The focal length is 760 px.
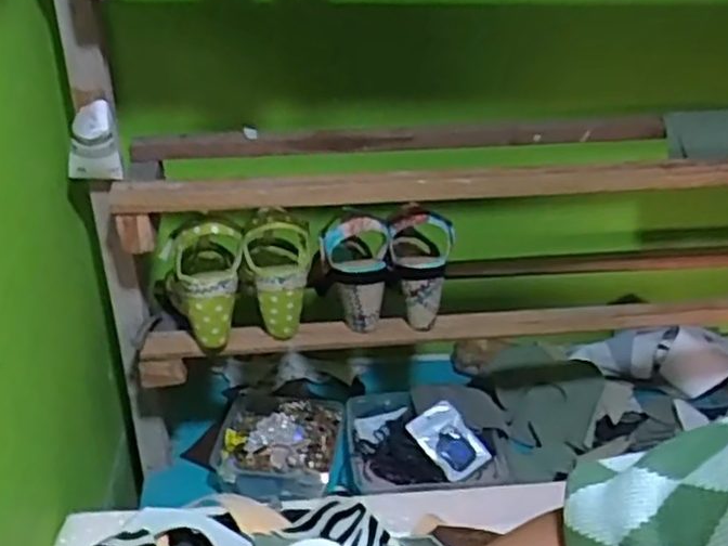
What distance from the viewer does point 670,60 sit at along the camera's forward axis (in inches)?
46.21

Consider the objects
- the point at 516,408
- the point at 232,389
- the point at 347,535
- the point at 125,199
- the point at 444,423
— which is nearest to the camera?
the point at 347,535

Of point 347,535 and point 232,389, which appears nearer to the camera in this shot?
point 347,535

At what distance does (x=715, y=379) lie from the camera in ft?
3.88

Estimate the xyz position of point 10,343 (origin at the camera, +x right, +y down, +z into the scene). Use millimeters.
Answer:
(-311, 62, 671)

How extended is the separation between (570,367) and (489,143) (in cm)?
37.8

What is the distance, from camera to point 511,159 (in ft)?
3.26

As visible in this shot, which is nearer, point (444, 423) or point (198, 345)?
point (198, 345)

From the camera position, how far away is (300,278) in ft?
2.87

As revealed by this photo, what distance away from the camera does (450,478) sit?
3.236 feet

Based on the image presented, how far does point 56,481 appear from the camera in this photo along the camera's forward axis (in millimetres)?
781

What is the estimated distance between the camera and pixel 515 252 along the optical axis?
4.005 ft

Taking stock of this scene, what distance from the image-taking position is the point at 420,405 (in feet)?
3.60

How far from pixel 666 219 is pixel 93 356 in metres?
0.89

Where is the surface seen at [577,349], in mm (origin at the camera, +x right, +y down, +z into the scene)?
(354, 126, 1267)

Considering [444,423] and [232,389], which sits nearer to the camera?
[444,423]

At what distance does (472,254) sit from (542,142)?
10.67 inches

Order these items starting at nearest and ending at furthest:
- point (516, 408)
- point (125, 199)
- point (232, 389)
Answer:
point (125, 199)
point (516, 408)
point (232, 389)

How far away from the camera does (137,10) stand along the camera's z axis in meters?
1.04

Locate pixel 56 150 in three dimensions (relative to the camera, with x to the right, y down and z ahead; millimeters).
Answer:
(-333, -133, 826)

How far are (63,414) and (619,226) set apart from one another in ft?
2.86

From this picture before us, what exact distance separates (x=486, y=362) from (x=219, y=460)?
1.506ft

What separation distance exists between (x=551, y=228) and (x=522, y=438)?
1.095ft
